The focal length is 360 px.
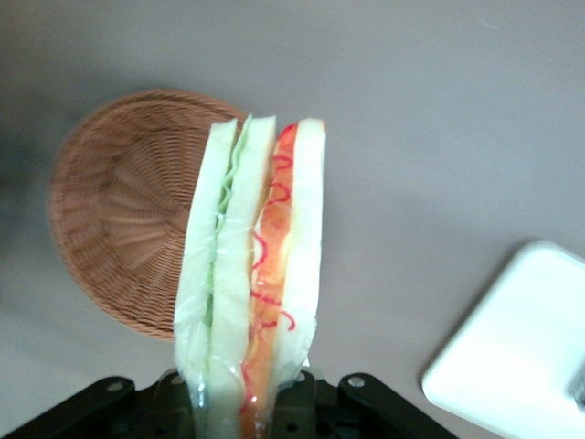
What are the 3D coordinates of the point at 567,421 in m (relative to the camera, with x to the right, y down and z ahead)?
(0.391, 0.283, 0.510)

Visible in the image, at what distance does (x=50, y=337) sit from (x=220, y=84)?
0.441 metres

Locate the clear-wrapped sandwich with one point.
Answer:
(256, 266)

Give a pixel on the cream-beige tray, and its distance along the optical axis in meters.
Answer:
(521, 365), 0.486 meters

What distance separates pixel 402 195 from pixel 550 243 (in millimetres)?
195

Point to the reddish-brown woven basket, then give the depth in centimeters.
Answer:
(120,219), 44.0 centimeters

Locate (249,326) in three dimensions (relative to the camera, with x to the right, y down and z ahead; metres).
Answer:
(-0.014, 0.031, 0.108)

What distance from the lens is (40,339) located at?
0.519 m

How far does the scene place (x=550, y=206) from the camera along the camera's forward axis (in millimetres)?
420

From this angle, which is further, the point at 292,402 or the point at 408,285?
the point at 408,285

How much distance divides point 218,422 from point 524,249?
17.90 inches

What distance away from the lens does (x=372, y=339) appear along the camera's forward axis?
48.8 cm

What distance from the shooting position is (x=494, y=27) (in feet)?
1.209

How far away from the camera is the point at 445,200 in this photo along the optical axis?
42.5 cm

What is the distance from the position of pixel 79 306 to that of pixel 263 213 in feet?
1.614

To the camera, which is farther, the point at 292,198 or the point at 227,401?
the point at 292,198

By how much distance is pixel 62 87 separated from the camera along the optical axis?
0.409 meters

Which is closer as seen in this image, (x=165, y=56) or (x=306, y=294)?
(x=306, y=294)

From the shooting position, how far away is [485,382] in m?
0.497

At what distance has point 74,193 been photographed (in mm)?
408
